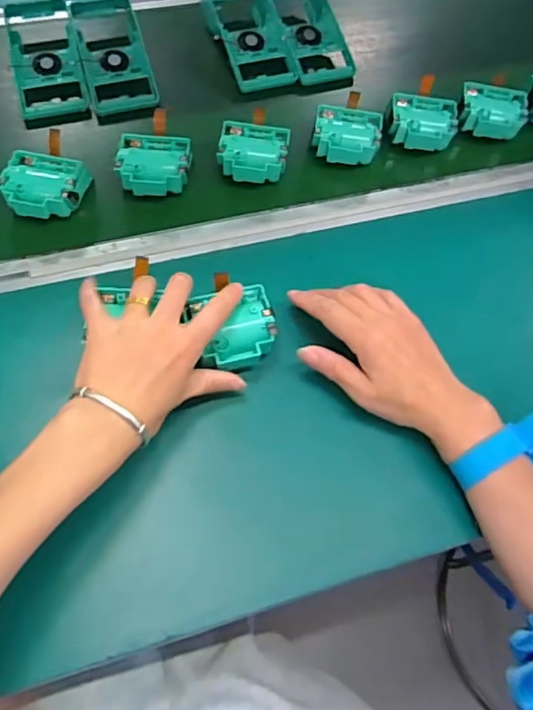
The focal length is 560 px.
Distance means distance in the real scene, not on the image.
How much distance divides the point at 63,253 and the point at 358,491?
35.3cm

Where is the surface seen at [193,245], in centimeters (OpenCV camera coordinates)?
(-7.4, -11.0, 54.6)

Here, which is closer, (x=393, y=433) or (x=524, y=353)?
(x=393, y=433)

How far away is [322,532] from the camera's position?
47.0cm

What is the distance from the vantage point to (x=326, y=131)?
0.596m

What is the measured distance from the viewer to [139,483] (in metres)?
0.461

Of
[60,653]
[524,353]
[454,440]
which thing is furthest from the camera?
[524,353]

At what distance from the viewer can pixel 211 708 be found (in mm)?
555

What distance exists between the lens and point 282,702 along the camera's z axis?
1.895ft

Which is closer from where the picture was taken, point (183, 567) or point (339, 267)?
point (183, 567)

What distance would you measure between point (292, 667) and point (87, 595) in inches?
11.81

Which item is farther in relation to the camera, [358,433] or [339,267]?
[339,267]

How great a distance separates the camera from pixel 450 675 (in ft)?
3.682

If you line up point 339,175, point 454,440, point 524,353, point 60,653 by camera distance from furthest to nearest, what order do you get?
point 339,175, point 524,353, point 454,440, point 60,653

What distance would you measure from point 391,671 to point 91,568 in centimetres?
91.1

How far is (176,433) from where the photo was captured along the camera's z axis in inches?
18.74

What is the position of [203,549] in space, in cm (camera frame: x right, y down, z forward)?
(-4.9, 14.2, 45.4)

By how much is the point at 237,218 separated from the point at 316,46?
30.6 centimetres

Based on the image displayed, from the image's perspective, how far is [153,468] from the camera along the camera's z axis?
466 millimetres

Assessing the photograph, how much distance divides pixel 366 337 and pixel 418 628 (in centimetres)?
88.4

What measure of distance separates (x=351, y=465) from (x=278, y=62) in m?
0.507

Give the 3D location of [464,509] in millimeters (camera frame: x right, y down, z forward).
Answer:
(150, 113, 469)

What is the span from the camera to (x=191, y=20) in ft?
2.347
